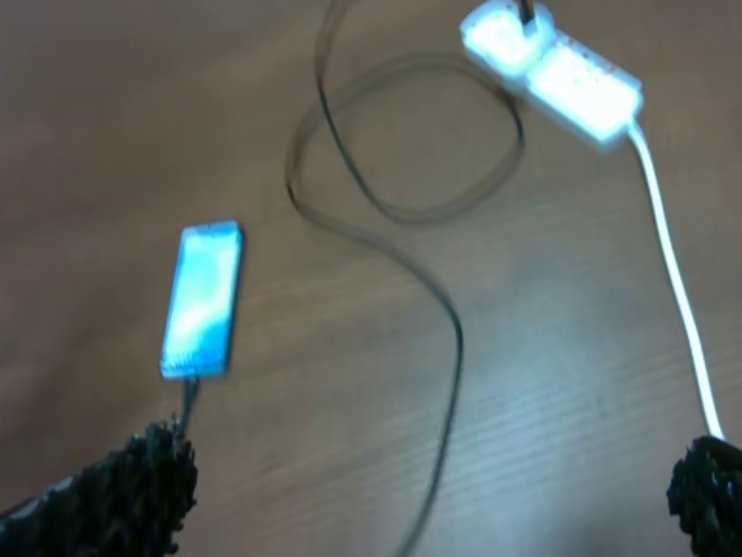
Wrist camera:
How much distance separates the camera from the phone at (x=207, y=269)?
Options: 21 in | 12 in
21 in
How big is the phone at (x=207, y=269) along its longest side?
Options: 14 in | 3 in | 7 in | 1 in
7 in
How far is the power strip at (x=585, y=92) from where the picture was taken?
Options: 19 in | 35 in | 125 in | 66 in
19 in
